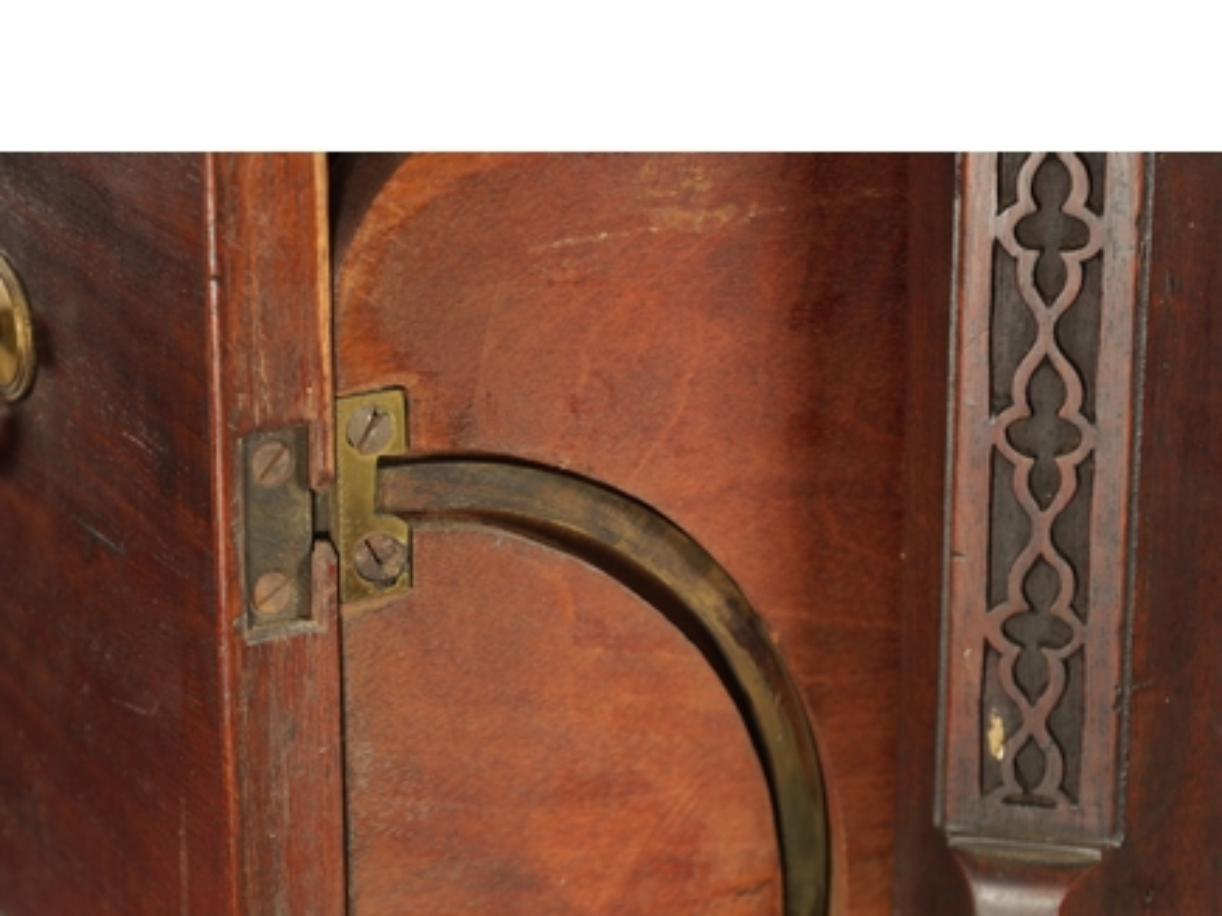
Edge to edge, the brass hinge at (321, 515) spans four centimetres.
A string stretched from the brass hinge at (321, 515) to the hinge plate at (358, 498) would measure one centimetre.
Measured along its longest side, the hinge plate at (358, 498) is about five centimetres.
